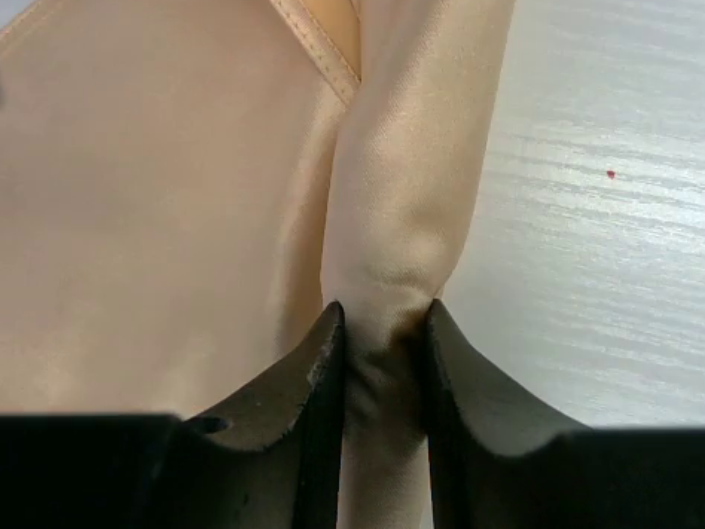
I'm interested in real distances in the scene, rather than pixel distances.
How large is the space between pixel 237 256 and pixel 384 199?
0.058 metres

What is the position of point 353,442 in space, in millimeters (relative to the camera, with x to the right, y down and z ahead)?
(0, 41, 136)

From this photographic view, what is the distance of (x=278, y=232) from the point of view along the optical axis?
167mm

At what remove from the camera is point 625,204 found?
14.6cm

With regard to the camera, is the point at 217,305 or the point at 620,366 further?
the point at 217,305

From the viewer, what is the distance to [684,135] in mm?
143

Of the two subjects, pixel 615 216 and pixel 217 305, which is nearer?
pixel 615 216

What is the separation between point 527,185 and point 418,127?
0.130ft

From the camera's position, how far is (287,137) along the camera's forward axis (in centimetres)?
16.6

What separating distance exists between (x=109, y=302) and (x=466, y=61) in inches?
4.89

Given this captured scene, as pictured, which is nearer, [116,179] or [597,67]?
[597,67]

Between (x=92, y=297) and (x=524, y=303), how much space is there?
4.99 inches

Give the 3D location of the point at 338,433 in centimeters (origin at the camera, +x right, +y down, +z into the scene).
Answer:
(-0.3, 3.5, 12.3)

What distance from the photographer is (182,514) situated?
0.044 m

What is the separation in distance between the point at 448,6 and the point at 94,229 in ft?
0.400

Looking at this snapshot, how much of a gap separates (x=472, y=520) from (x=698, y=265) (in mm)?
108

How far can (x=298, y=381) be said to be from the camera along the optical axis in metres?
0.097

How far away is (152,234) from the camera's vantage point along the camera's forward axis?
0.578 ft

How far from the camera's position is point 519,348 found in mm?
152

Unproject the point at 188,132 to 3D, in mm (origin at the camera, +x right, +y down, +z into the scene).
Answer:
(-48, -39, 174)

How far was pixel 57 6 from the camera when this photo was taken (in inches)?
7.26
